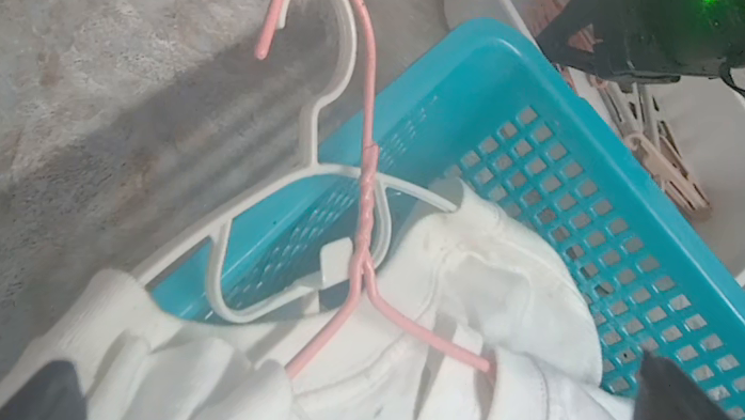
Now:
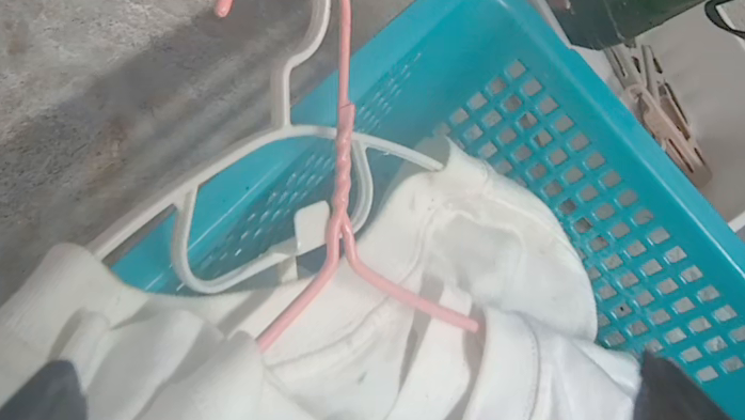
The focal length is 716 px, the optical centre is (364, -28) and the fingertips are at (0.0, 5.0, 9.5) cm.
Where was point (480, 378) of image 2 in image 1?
[491, 418]
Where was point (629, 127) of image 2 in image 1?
[637, 178]
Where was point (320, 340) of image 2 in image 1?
[342, 372]
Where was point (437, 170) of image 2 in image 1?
[450, 211]
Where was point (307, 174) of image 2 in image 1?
[328, 211]
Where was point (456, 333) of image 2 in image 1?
[467, 372]
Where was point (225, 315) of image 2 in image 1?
[253, 344]
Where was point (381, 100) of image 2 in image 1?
[398, 142]
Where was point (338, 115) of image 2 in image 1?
[362, 155]
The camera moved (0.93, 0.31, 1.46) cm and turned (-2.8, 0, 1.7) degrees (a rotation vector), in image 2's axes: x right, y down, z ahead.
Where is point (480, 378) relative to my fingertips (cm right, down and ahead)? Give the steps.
Same point in image 1: (491, 418)
Lens distortion: small, but non-square pixels can throw off triangulation
Depth by eye ~ 25.6 cm
Right of the camera ~ 4.2 cm
Down from the camera ~ 13.6 cm
From the fingertips = (right, down, depth) - fingertips = (4.2, 13.6, 25.6) - (0.0, 5.0, 9.5) = (4.2, 8.6, 16.1) cm
Would the fingertips close on that exact spot? no
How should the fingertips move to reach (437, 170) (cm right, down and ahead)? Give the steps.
Same point in image 1: (450, 211)
Lens distortion: small
Corrected for the turn = (450, 211) rotated by (2.8, 0, -1.7) degrees = (455, 170)
Shift in x = 455 - 437 = 18 px
Pixels from centre = 455 - 364 = 91 px
Depth = (focal length * move right - pixels from centre * move ahead) / shift = (716 * 0.93 - 91 * 1.46) / 18 = (665.88 - 132.86) / 18 = 533.02 / 18 = 29.6 cm
Right of the camera ~ 3.0 cm
Down from the camera ~ 7.6 cm
From the fingertips = (right, down, depth) - fingertips = (3.0, 7.6, 29.6) - (0.0, 5.0, 9.5) = (3.0, 2.6, 20.1) cm
Would the fingertips close on that exact spot? no
